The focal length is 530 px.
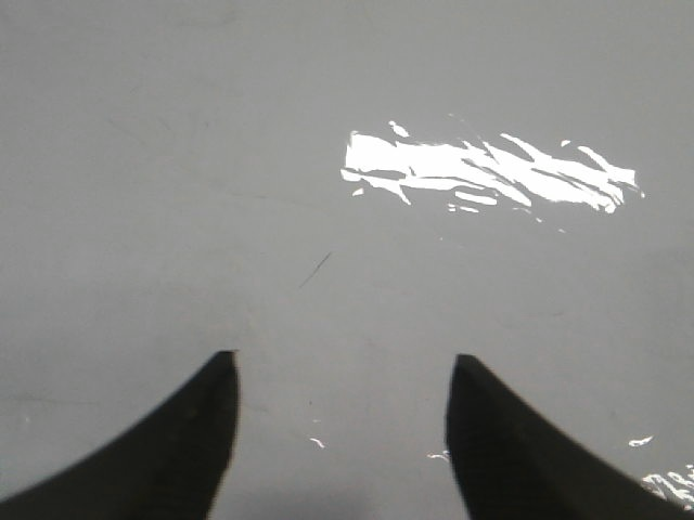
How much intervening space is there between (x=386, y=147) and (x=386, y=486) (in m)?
0.122

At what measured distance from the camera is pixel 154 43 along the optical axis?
0.672ft

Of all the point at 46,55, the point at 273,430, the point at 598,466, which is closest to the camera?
the point at 598,466

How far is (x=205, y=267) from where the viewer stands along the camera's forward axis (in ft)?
0.616

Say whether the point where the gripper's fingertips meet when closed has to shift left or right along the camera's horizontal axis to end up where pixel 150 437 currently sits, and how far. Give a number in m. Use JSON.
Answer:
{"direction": "left", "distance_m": 0.028}

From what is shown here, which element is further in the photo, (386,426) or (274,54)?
(274,54)

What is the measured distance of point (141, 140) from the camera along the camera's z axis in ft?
0.638

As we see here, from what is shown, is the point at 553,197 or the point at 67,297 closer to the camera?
the point at 67,297

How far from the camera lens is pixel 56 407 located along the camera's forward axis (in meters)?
0.169

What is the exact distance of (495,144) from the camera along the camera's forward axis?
218 millimetres

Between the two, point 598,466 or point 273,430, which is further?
point 273,430

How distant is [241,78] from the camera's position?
8.16 inches

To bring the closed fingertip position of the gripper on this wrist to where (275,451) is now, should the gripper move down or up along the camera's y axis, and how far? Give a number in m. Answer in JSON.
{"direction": "down", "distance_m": 0.036}

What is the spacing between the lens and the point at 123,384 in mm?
174

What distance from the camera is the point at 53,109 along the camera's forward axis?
19.2 cm

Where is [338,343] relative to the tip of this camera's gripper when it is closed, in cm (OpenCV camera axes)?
(-0.3, 0.4, 7.1)

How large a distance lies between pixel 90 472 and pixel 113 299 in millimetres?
121

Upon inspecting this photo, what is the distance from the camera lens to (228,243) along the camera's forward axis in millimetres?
191

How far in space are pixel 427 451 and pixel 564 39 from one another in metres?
0.181

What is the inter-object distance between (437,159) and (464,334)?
0.069 metres

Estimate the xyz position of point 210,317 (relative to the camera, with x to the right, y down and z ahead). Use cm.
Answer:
(-4.7, 2.7, 18.3)

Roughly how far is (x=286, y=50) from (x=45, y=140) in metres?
0.094

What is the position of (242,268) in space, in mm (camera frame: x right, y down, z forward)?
(-37, 11, 189)

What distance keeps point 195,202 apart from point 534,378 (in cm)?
13.7

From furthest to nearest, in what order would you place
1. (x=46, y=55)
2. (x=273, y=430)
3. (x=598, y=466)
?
1. (x=46, y=55)
2. (x=273, y=430)
3. (x=598, y=466)

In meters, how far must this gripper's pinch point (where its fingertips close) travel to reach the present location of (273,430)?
0.071

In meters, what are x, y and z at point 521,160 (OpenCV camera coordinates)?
(0.070, -0.031, 0.217)
